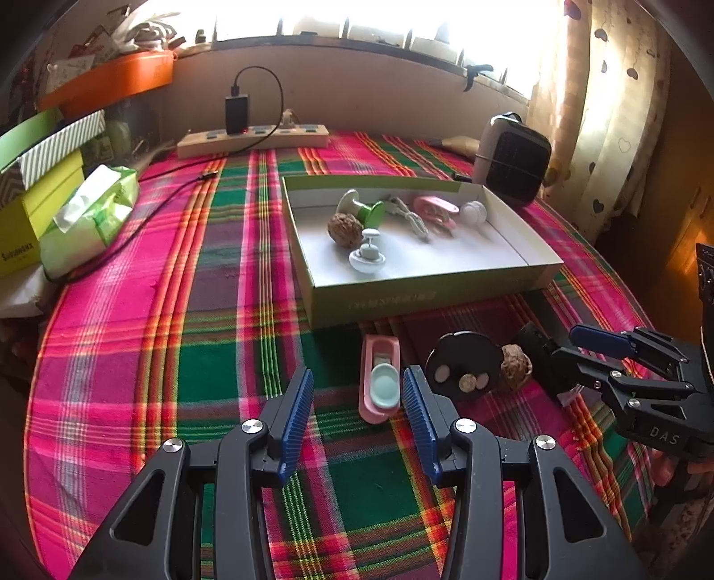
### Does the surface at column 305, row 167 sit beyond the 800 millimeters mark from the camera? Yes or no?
No

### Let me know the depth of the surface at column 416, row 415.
Approx. 9.2 centimeters

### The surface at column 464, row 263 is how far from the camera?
Approx. 23.4 centimeters

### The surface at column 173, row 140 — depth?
Approx. 41.8 centimeters

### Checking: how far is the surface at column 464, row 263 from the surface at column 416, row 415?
Approx. 17.8 centimeters

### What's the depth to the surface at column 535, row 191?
Approx. 34.0 centimeters

